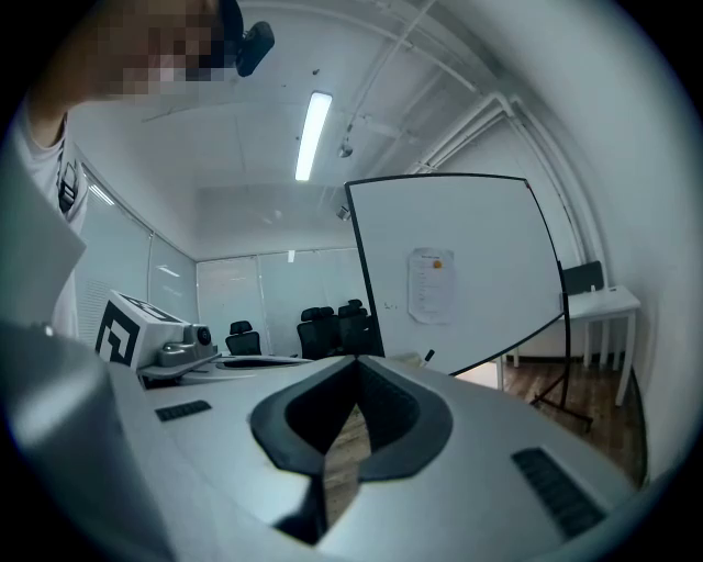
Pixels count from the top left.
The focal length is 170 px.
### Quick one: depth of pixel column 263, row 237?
About 293.0 centimetres

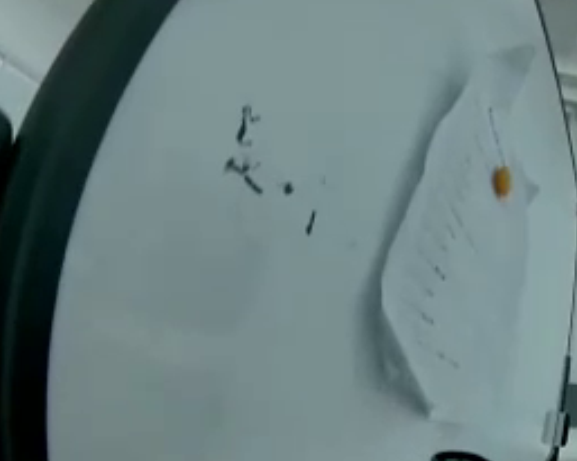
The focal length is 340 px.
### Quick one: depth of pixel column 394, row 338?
About 15.0 centimetres

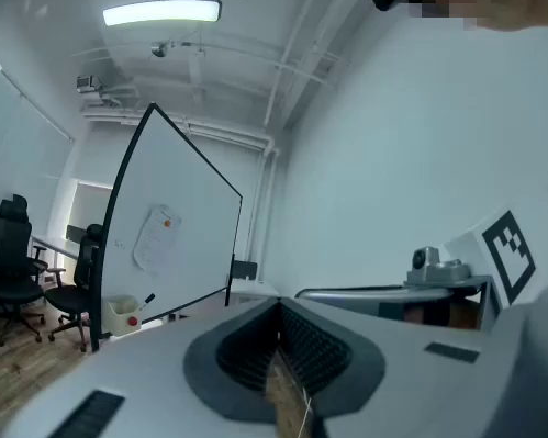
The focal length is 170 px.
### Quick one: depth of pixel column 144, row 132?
About 48.7 centimetres

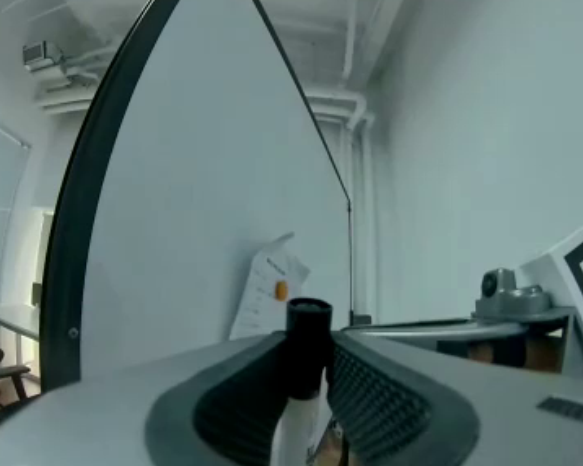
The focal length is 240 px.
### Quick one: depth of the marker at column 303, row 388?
About 10.6 centimetres

